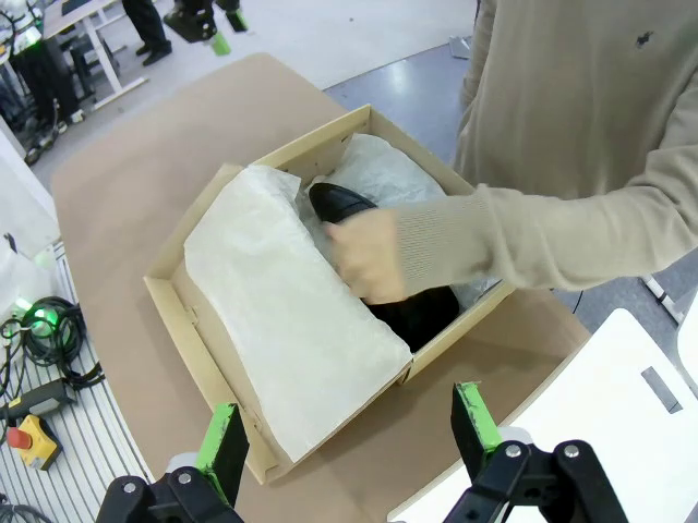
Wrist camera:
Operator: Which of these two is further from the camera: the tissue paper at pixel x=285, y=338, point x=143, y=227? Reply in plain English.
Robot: In terms of distance to the camera, between the tissue paper at pixel x=285, y=338 and point x=143, y=227 the larger belongs to point x=143, y=227.
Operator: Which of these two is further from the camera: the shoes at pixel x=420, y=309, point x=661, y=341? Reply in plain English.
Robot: In terms of distance to the camera, between the shoes at pixel x=420, y=309 and point x=661, y=341 the larger belongs to point x=661, y=341.
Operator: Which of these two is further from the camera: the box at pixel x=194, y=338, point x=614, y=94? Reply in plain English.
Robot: In terms of distance to the camera, between the box at pixel x=194, y=338 and point x=614, y=94 the larger belongs to the box at pixel x=194, y=338.
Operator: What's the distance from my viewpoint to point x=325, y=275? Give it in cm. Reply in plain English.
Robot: In camera coordinates, point x=325, y=275 has a depth of 41.8 cm.
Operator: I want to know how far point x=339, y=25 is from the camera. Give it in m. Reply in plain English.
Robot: Seen from the camera, point x=339, y=25 lies at a depth of 2.628 m.
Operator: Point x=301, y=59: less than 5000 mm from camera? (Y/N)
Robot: Y
